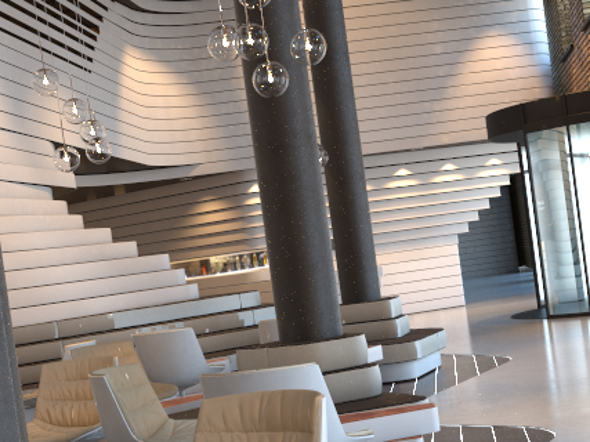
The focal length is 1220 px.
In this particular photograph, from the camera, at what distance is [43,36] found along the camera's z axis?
565 inches

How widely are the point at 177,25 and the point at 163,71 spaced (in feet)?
2.60

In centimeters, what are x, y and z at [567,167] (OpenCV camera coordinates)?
(339, -66, 1525)

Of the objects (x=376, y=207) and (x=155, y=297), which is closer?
(x=155, y=297)

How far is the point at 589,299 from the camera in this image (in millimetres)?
15125

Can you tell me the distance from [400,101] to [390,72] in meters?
0.48

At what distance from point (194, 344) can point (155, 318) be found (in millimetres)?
2574

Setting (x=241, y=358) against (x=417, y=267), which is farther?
(x=417, y=267)

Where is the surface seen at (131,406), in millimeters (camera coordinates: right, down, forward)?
(-839, 958, 6226)

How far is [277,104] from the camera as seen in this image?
6.96 m

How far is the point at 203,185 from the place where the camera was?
19.9 meters

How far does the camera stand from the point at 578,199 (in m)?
15.2

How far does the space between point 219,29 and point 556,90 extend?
17.1 meters

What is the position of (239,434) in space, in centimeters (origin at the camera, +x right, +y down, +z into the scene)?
(-18, 71, 399)

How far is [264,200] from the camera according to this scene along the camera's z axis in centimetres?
703

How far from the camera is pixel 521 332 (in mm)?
14088

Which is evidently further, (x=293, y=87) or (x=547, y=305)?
(x=547, y=305)

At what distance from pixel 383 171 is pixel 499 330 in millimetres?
6042

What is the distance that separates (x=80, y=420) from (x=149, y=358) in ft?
8.34

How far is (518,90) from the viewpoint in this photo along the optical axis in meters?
19.8

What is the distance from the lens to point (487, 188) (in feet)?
69.3

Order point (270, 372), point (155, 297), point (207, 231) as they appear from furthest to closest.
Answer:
point (207, 231) → point (155, 297) → point (270, 372)

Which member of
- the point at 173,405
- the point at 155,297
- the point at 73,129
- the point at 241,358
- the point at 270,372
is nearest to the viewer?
the point at 270,372
